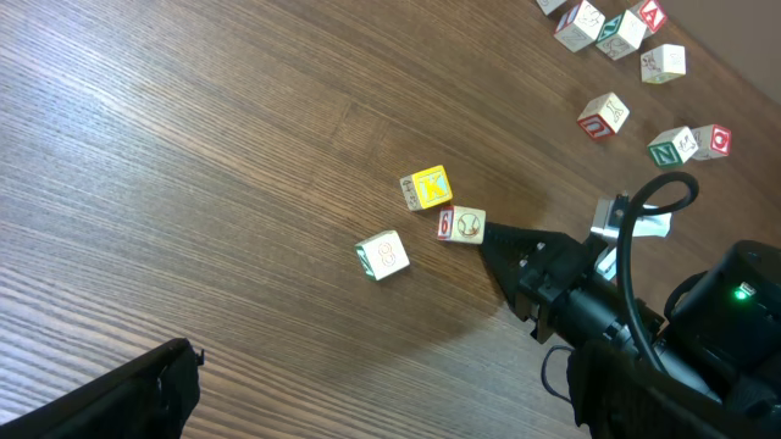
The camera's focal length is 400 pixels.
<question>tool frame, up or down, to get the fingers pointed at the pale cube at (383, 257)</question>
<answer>Shift down.</answer>
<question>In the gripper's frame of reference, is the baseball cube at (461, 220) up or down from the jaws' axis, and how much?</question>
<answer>The gripper should go 7.3cm down.</answer>
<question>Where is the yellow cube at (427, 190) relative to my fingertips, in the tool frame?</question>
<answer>Move 3.0cm right, 4.8cm down and 22.8cm forward.</answer>
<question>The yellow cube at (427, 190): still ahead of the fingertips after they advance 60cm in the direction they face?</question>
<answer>no</answer>
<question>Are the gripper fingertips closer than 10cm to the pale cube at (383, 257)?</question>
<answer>no</answer>
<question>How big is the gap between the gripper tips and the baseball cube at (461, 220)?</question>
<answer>I estimate 24.4cm.</answer>
